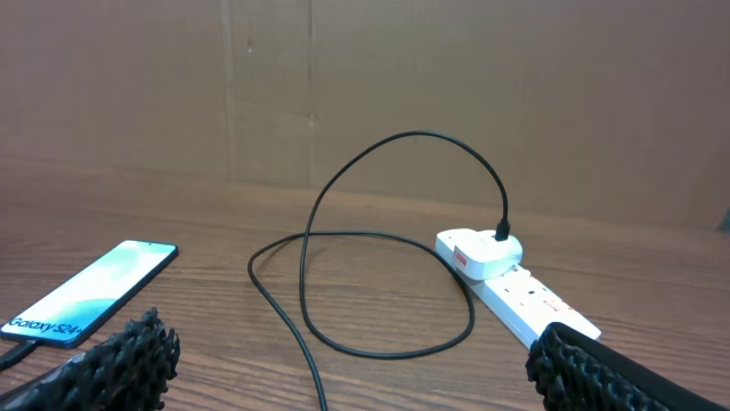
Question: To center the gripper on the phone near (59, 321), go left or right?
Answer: left

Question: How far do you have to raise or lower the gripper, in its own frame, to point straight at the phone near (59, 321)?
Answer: 0.164 m down

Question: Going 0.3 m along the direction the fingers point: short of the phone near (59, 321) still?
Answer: no

